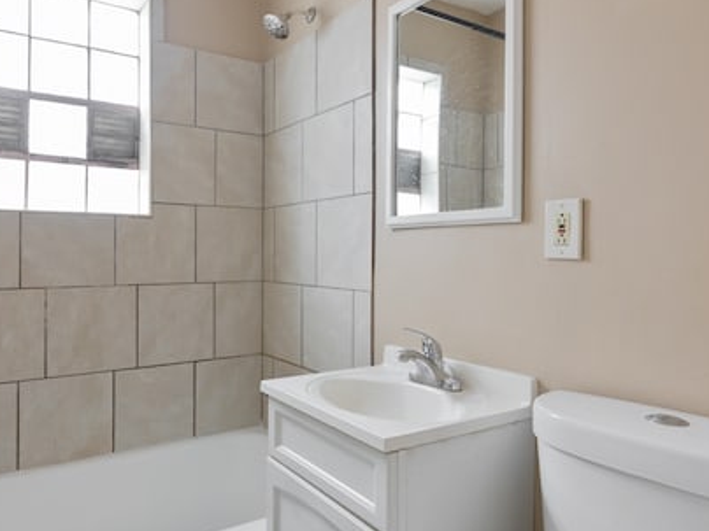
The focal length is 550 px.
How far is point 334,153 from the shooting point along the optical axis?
1.96 m

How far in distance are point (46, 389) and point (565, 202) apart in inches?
68.1

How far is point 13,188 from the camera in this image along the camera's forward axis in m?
1.89

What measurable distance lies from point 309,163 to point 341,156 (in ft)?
0.64

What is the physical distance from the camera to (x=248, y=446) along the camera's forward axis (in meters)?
2.19

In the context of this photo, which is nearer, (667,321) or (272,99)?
(667,321)

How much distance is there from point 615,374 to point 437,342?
477 millimetres

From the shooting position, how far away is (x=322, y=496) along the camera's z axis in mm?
1170

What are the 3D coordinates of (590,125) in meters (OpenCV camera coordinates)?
(0.48, -0.29, 1.24)

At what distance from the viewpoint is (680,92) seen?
3.65 ft

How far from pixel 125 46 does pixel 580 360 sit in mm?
1993

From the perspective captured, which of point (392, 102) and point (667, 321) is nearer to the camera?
point (667, 321)

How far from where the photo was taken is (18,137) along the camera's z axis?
190cm

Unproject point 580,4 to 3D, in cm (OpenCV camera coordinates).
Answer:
(47, -55, 128)

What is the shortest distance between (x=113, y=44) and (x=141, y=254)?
33.7 inches

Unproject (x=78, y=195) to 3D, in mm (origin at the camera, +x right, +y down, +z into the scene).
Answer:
(-1080, -275, 2039)

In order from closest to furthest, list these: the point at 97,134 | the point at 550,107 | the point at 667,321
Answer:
the point at 667,321, the point at 550,107, the point at 97,134

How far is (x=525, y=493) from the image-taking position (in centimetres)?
124

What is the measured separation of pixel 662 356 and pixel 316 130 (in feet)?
4.45

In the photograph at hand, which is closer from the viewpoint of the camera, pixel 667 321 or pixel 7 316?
pixel 667 321

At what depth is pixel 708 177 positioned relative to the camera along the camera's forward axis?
1068 millimetres

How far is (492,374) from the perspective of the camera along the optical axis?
1.39 m

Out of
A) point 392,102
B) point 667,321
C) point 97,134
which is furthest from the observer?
point 97,134
